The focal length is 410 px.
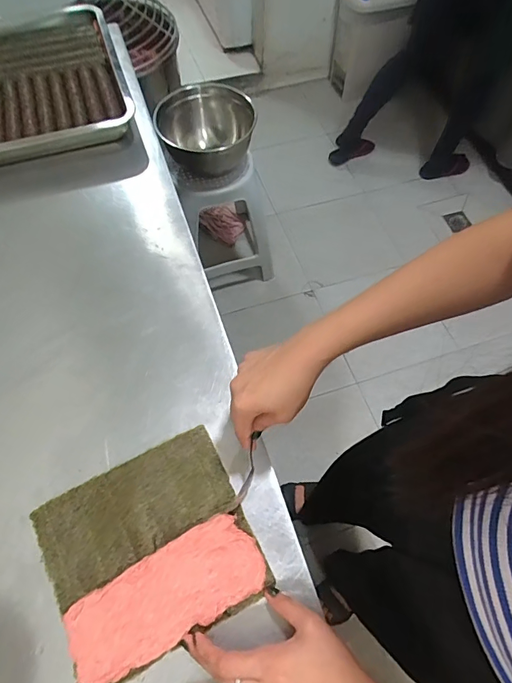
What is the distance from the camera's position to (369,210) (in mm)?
1769

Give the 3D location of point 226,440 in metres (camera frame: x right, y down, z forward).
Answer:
(-0.034, 0.115, 0.473)

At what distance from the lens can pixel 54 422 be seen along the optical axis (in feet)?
1.618

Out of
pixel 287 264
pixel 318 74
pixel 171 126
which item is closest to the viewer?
pixel 171 126

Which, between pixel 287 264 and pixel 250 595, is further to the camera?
pixel 287 264

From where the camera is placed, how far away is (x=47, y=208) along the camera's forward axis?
64.4 centimetres

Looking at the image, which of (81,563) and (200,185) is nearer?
(81,563)

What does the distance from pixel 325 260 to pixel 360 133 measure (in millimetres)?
600

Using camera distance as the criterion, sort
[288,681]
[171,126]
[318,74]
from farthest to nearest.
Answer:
[318,74], [171,126], [288,681]

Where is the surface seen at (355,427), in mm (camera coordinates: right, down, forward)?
(315, 272, 1299)

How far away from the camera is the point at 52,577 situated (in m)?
0.412

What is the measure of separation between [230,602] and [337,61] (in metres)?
2.233

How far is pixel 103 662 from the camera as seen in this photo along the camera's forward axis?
376 millimetres

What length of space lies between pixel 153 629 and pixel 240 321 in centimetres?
113.6

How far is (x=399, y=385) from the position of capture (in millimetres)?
1317

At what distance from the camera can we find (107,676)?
1.219ft

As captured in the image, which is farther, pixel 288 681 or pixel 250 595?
pixel 250 595

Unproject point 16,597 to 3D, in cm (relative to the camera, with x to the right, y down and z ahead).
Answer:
(-23.7, 25.3, 40.3)

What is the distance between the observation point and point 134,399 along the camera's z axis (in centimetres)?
50.5

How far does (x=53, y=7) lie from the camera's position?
1.004 meters

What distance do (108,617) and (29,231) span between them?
54.3cm

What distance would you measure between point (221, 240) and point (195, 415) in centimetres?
123.1

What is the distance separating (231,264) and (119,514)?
112.5 cm
